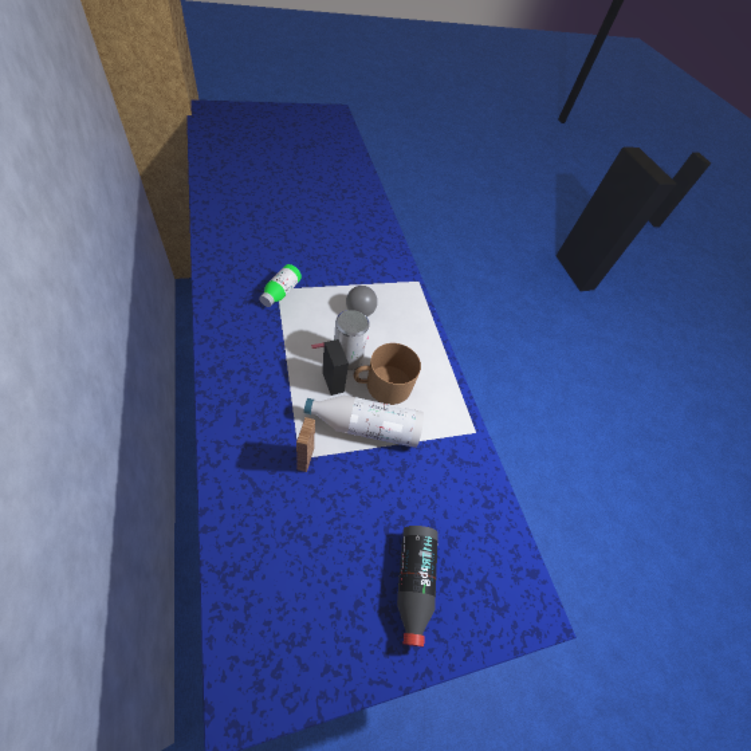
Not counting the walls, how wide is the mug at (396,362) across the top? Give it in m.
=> 0.097
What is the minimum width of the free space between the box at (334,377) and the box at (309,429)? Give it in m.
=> 0.121
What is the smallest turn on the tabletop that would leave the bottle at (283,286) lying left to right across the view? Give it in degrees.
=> 64
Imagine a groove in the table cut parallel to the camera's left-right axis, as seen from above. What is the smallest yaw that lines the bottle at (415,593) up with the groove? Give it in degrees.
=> 83
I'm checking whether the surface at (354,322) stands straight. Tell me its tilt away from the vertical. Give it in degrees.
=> 90
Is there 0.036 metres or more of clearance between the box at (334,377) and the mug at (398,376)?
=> no
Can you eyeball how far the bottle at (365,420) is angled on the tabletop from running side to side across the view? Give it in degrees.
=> 9
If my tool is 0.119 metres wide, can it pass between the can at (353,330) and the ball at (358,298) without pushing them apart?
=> no
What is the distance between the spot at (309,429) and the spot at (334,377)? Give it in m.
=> 0.153
